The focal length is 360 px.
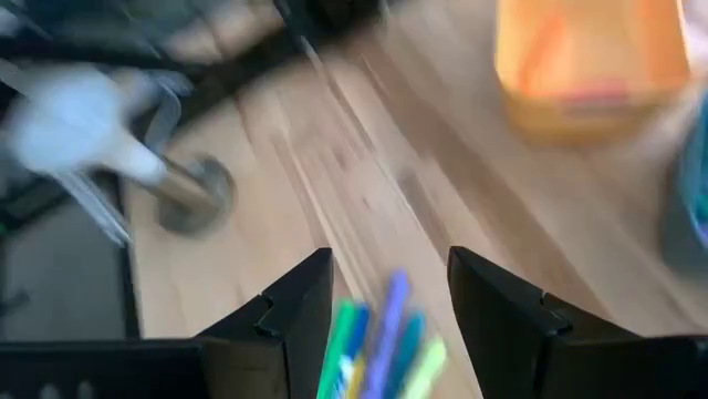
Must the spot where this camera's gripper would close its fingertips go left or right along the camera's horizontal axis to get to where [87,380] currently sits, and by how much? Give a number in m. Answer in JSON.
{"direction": "left", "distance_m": 0.038}

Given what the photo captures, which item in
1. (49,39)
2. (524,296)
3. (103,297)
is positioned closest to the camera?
(524,296)

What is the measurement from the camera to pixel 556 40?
0.365 metres

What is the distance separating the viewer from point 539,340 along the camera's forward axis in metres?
0.061

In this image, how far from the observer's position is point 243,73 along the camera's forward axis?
45.5cm

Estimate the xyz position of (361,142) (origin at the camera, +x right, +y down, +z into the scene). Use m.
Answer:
(0.001, -0.063, 0.393)

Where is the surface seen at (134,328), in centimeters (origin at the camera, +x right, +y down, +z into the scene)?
(-24.8, 14.1, 38.9)

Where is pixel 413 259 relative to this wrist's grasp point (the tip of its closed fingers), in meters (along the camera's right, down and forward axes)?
(0.037, 0.036, 0.218)

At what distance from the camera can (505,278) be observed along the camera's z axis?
0.270 feet

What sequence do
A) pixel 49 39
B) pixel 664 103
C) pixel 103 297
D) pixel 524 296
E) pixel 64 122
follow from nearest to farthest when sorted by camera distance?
pixel 524 296 < pixel 664 103 < pixel 64 122 < pixel 49 39 < pixel 103 297

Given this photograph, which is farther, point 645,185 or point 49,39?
point 49,39

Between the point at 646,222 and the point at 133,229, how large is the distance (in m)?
0.538

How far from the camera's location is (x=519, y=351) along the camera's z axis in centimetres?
6.7

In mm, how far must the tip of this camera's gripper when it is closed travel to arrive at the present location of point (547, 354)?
54

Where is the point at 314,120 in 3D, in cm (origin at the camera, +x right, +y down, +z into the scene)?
(-5.4, -9.4, 42.4)

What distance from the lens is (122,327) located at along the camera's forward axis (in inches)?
15.49

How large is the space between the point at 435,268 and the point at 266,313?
26.8 centimetres

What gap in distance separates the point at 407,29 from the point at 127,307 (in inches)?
18.16

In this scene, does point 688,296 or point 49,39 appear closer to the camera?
point 688,296

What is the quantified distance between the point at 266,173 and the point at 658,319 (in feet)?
1.249

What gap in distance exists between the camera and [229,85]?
46.6 centimetres

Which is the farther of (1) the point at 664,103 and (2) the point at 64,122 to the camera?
(2) the point at 64,122

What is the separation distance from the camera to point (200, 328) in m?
0.365

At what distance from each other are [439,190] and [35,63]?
1.328ft

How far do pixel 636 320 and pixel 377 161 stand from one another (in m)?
0.254

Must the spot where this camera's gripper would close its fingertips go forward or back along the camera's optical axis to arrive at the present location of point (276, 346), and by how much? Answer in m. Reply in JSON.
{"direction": "back", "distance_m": 0.053}

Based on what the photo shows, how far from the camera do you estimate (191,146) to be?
1.541 feet
